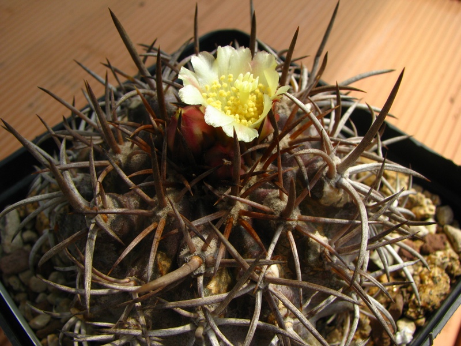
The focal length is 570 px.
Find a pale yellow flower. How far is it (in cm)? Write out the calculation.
Location: (232, 89)
Opposite edges: (179, 72), (278, 98)
Span in the image = √((278 - 179)² + (98 - 72)²) = 102 px
Actual span ≈ 2.2 cm
Depth = focal length · actual span / span in the image = 570 · 2.2 / 102 = 12.3 cm
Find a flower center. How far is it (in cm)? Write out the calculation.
Location: (237, 97)
Opposite edges: (204, 86), (263, 105)
Span in the image = √((263 - 204)² + (105 - 86)²) = 62 px
Actual span ≈ 1.3 cm
Depth = focal length · actual span / span in the image = 570 · 1.3 / 62 = 12.0 cm
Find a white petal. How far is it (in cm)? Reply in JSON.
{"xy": [264, 66], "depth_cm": 12.2}
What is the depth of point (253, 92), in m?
0.122
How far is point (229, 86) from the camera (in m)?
0.124
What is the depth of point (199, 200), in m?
0.126
